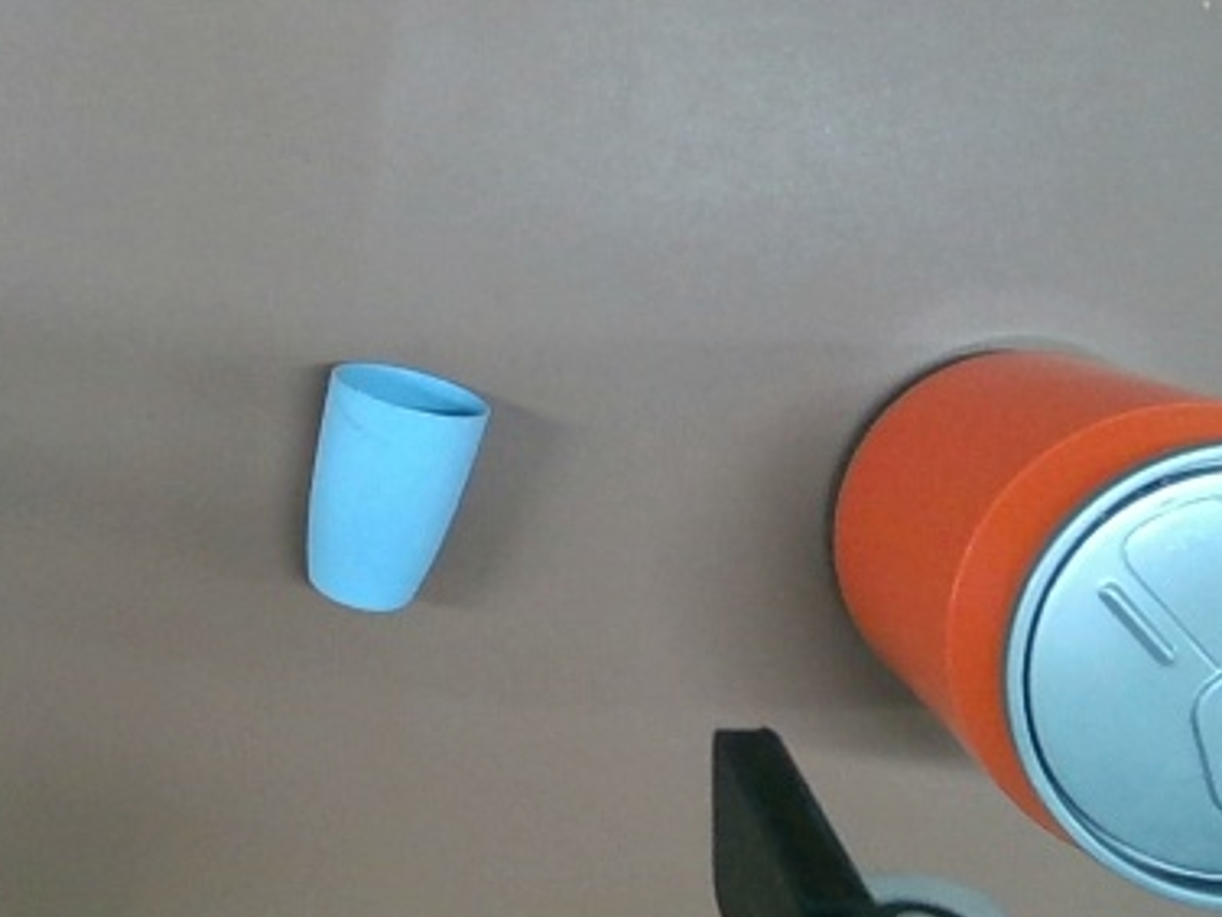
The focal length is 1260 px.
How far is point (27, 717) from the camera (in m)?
0.676
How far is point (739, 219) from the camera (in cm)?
62.5
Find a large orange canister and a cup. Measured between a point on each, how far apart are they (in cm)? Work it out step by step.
Large orange canister: pixel (1070, 583), depth ≈ 43.9 cm
Cup: pixel (391, 489), depth ≈ 58.8 cm
Gap in the image plane ≈ 24.3 cm
Depth gap = 58.8 - 43.9 = 14.9 cm
Straight-line distance = √(gap in the image plane² + depth gap²) = √(24.3² + 14.9²) = 28.5 cm
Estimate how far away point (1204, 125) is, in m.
0.603
